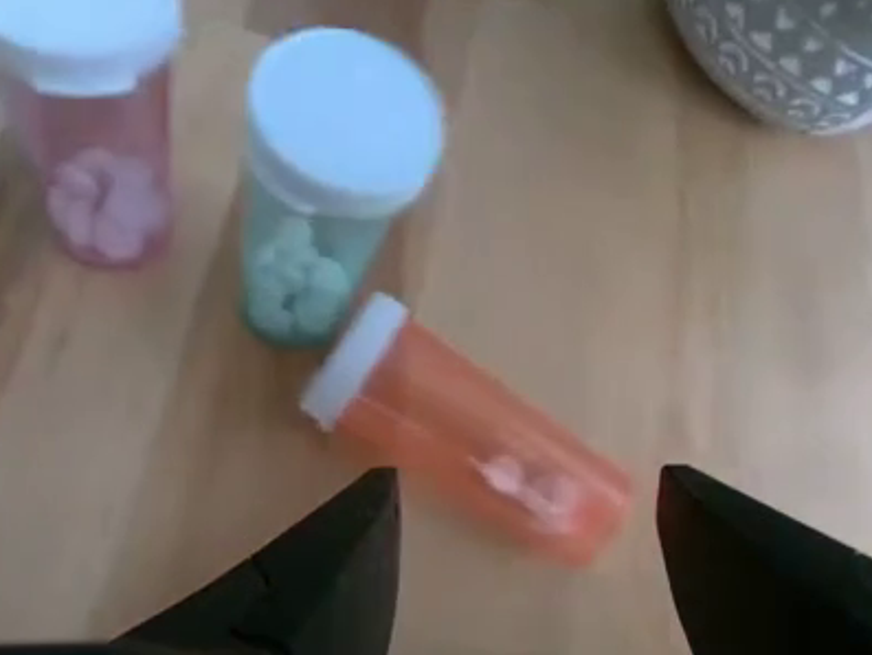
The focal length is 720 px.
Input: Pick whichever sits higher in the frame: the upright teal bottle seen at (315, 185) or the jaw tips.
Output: the upright teal bottle seen at (315, 185)
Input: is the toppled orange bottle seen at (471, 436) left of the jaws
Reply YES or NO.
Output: YES
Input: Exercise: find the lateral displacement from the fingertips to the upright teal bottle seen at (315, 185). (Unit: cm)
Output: 3.0 left
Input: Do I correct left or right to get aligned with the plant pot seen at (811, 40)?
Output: right
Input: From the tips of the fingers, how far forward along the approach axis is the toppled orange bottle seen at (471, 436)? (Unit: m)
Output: 0.031
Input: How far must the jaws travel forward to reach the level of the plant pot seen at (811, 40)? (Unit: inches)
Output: 3.9
